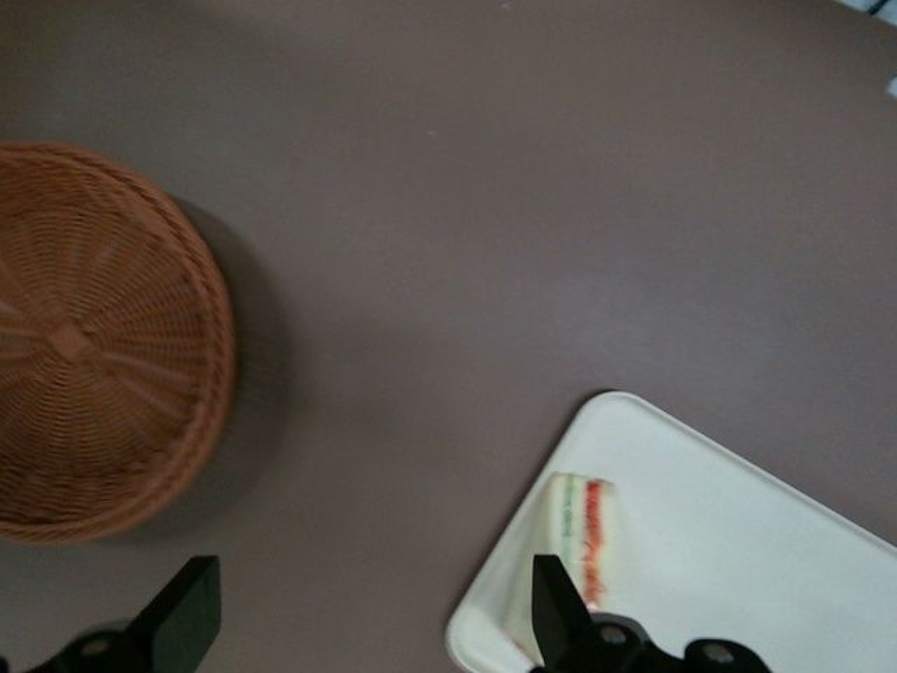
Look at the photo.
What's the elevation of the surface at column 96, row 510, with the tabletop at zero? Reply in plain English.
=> The surface at column 96, row 510 is 2 inches above the tabletop.
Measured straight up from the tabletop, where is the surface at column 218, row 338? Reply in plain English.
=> The surface at column 218, row 338 is 2 inches above the tabletop.
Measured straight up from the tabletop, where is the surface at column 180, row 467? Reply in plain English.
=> The surface at column 180, row 467 is 2 inches above the tabletop.
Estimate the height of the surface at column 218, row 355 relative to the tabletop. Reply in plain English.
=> Measured up from the tabletop, the surface at column 218, row 355 is at 2 inches.
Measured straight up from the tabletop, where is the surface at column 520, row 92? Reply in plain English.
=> The surface at column 520, row 92 is 0 inches above the tabletop.
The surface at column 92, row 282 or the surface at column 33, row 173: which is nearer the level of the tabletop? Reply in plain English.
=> Of the surface at column 92, row 282 and the surface at column 33, row 173, the surface at column 92, row 282 is lower.
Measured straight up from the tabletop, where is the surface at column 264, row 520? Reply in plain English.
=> The surface at column 264, row 520 is 0 inches above the tabletop.
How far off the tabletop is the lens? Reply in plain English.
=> The lens's height over the tabletop is 17 inches.
